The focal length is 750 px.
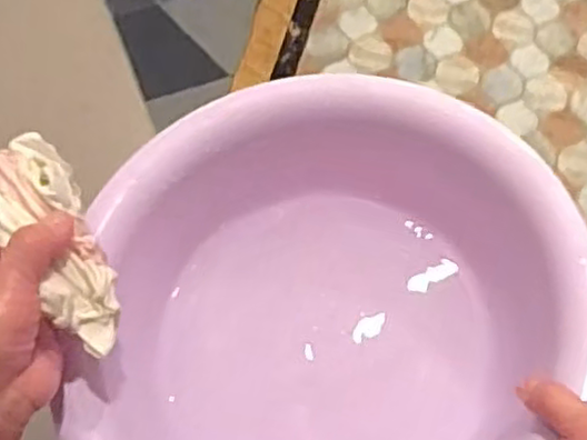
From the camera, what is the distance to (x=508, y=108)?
1684 millimetres

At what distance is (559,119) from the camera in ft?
5.451

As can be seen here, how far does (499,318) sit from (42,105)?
2.165 ft

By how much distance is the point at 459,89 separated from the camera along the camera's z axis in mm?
1723

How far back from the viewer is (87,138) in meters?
1.060

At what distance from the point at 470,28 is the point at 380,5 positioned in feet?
0.722

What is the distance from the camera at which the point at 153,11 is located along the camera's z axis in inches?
72.88

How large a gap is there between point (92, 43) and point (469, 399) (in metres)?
0.727

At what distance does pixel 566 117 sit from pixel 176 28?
0.926m

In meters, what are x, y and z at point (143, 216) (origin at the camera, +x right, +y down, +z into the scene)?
(-0.103, -0.001, 0.541)

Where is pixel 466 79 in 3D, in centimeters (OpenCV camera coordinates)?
(39.4, -31.5, 172.3)

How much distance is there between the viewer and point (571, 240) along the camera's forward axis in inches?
18.36

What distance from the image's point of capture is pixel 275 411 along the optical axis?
0.560 meters

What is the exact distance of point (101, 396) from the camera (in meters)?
0.476

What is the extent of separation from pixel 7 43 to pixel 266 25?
0.974 meters

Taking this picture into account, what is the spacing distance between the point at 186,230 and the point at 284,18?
134.4 centimetres

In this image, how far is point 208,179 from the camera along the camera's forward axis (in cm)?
55.5

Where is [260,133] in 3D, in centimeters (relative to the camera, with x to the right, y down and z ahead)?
(-2.2, -6.0, 55.4)
